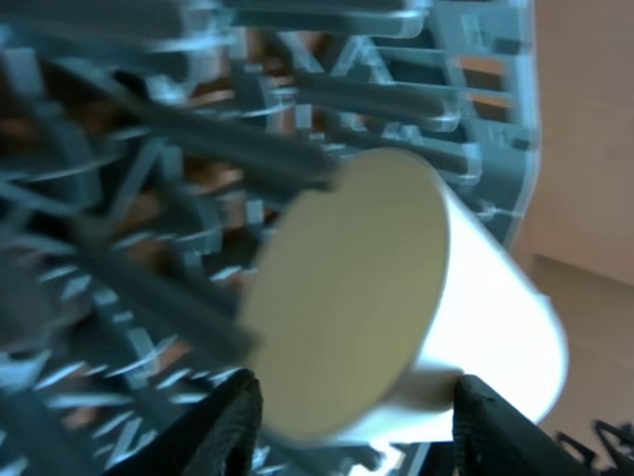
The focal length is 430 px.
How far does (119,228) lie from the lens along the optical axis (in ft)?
0.543

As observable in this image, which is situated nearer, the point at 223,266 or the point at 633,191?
the point at 223,266

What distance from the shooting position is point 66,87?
0.446ft

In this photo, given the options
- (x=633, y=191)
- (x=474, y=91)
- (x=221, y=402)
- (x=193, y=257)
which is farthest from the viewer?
(x=633, y=191)

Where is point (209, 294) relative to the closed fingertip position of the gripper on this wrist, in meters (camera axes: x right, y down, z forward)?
(-0.054, -0.010, 0.095)

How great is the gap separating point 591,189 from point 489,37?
2.031 ft

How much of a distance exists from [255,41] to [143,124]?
67 mm

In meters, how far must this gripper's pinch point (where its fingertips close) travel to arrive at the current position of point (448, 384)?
0.021

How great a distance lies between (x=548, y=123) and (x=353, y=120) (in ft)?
1.437

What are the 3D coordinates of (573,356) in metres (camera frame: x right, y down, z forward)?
(0.716, 0.331, 1.128)

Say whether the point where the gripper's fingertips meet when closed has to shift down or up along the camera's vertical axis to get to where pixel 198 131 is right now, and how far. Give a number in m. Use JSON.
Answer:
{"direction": "up", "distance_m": 0.069}

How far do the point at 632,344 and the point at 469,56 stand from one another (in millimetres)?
1205

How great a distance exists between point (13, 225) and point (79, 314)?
0.136 feet

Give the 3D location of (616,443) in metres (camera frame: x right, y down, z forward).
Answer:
(0.442, 0.305, 0.589)

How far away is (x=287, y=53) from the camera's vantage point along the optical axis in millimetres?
199

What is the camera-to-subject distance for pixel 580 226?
0.856 meters

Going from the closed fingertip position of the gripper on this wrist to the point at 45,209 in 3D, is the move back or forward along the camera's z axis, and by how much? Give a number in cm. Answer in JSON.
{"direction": "forward", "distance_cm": 4.4}

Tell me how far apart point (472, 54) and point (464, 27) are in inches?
0.76

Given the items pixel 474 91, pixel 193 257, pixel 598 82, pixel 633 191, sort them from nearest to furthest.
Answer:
pixel 193 257, pixel 474 91, pixel 598 82, pixel 633 191

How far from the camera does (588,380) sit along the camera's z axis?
1096mm

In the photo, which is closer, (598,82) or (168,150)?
(168,150)

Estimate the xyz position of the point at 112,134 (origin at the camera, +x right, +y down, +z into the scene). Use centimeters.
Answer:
(-6.7, -3.4, 14.8)

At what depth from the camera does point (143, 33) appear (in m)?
0.078

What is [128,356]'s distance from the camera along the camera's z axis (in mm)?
166

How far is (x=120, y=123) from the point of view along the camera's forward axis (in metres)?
0.152

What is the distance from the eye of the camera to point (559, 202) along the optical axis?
0.795 metres

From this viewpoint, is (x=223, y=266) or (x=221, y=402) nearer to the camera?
(x=221, y=402)
